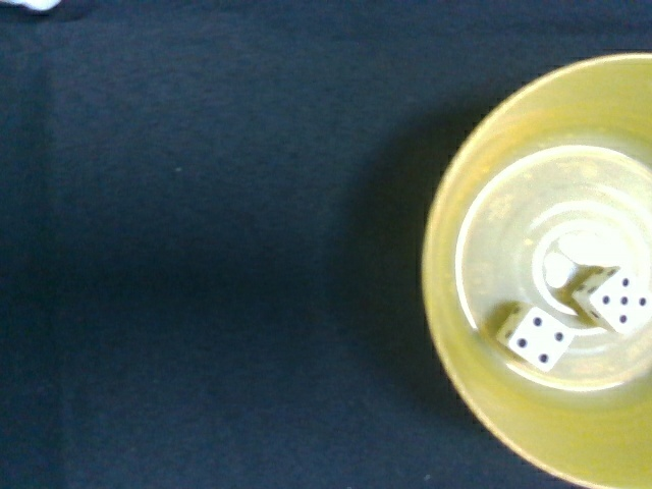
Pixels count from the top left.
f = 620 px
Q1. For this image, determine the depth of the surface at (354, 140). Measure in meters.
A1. About 0.219m from the camera.

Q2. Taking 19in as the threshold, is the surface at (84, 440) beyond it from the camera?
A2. No.

